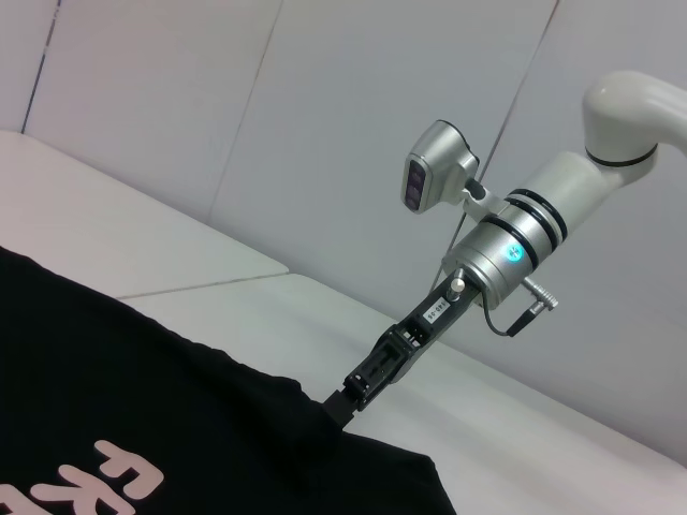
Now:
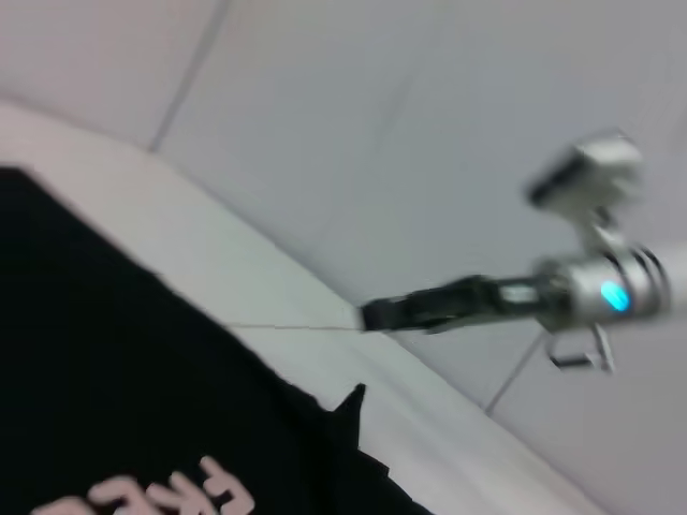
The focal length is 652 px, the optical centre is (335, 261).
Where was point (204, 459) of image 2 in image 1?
[97, 444]
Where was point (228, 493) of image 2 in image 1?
[130, 472]
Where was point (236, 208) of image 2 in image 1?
[122, 180]
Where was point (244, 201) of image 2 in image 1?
[128, 171]
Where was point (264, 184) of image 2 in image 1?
[145, 148]
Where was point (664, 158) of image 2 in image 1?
[535, 37]
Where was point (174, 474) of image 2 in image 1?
[62, 468]
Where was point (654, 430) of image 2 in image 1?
[574, 308]
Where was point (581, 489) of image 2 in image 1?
[518, 380]
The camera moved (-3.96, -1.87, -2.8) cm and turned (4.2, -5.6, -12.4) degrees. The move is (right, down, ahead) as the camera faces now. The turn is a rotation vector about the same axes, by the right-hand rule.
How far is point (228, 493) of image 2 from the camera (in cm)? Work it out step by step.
Match in image 1: (130, 472)
Lens distortion: small
With the camera's turn undone = (130, 472) rotated by (-4.2, 5.6, 12.4) degrees = (149, 476)
Shift in x = 149 - 228 = -79 px
Pixels from centre = 149 - 335 = -186 px
Depth = (focal length × move right - pixels from centre × move ahead) / shift = (652 × (-3.96) - (-186) × (-2.8)) / (-79) = (-2581.92 - 520.8) / (-79) = -3102.72 / (-79) = 39.3 cm
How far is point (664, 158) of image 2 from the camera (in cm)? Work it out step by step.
Match in image 1: (535, 37)
Lens distortion: small
With the camera's turn undone = (535, 37) rotated by (-4.2, 5.6, 12.4) degrees = (642, 137)
Shift in x = 642 - 664 = -22 px
Pixels from centre = 642 - 335 = 307 px
Depth = (focal length × move right - pixels from centre × move ahead) / shift = (652 × (-3.96) - 307 × (-2.8)) / (-22) = (-2581.92 - (-859.6)) / (-22) = -1722.32 / (-22) = 78.3 cm
